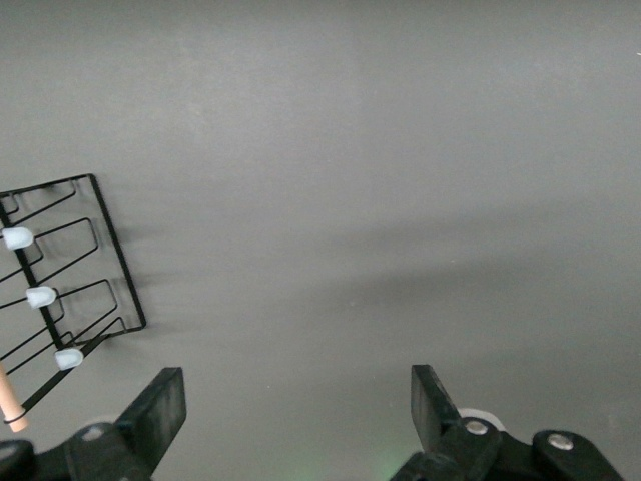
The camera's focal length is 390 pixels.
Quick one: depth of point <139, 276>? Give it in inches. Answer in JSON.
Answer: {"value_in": 21.5}
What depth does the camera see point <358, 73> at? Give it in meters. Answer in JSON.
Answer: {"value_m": 0.493}
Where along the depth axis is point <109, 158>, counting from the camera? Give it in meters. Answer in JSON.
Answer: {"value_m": 0.506}
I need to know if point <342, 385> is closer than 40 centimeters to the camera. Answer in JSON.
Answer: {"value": false}
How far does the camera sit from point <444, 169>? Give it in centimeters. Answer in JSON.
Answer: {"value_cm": 52.7}
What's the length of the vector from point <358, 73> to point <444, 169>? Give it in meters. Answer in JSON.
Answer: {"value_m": 0.170}
